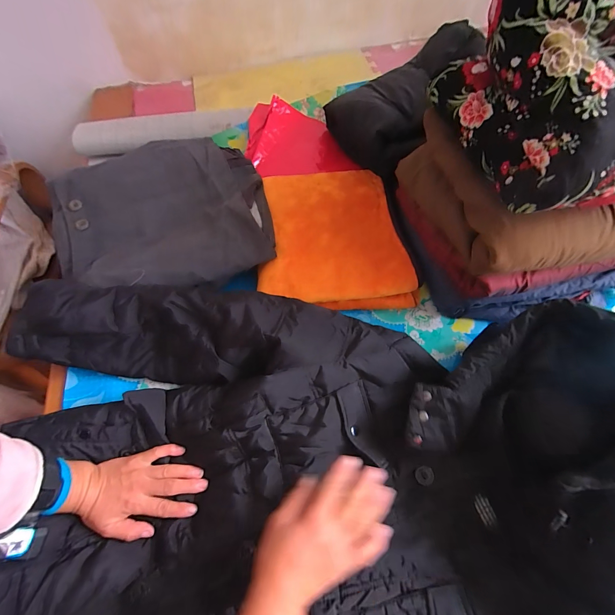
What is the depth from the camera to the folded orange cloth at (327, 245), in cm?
60.2
